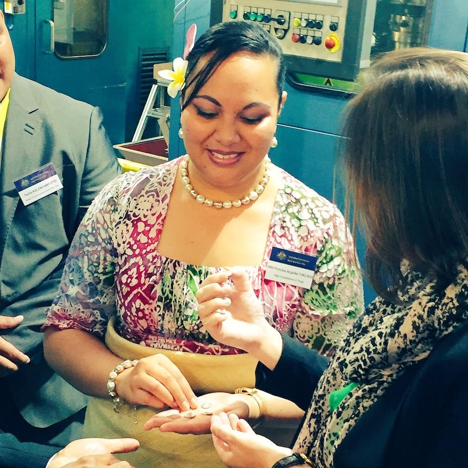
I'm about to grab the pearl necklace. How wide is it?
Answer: About 0.13 m.
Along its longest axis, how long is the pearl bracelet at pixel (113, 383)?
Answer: About 0.08 m.
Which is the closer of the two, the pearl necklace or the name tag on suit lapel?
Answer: The pearl necklace.
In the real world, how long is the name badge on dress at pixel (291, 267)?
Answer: About 0.07 m.
